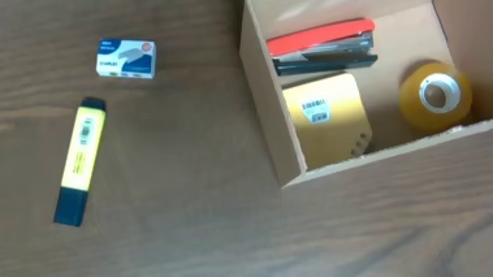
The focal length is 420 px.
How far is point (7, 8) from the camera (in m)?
0.420
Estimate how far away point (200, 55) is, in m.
0.401
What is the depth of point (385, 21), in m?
0.390
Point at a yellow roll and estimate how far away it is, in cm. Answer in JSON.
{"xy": [435, 98], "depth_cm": 36.4}
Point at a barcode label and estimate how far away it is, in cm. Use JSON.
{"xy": [87, 121], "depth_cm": 38.4}
